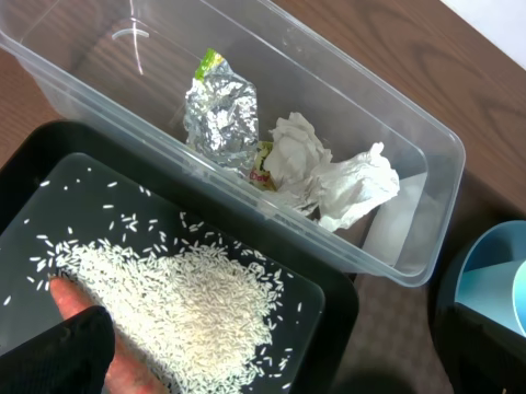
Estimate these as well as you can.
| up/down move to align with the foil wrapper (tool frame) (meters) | up: 0.021 |
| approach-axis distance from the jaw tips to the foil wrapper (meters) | 0.221 |
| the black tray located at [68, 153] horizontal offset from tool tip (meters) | left: 0.155 |
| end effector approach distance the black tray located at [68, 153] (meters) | 0.187 |
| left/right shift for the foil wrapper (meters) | left: 0.040 |
